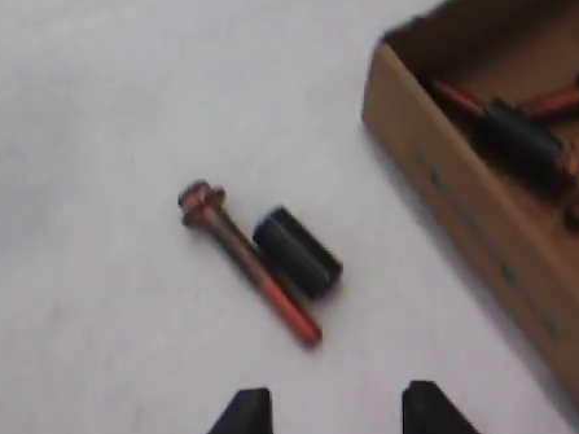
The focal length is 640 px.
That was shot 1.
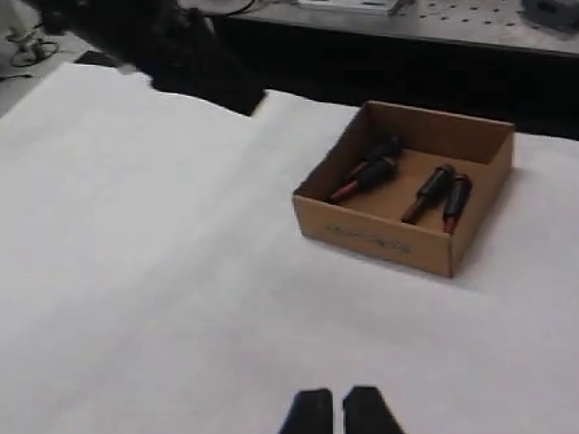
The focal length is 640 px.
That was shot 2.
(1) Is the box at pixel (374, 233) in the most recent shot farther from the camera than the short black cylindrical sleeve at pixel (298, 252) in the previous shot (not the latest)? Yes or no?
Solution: yes
